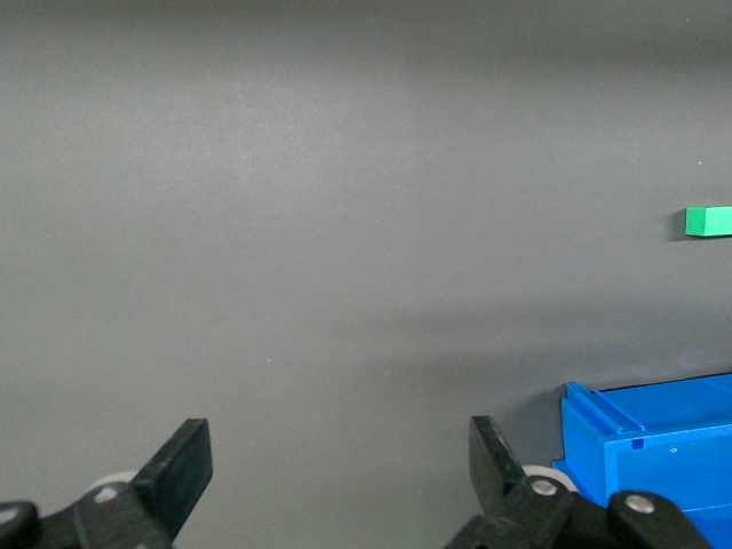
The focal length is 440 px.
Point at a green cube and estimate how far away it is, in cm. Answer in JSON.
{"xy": [709, 222], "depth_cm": 55.7}
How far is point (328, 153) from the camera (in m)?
0.556
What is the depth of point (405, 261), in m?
0.578
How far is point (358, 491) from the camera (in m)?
0.624
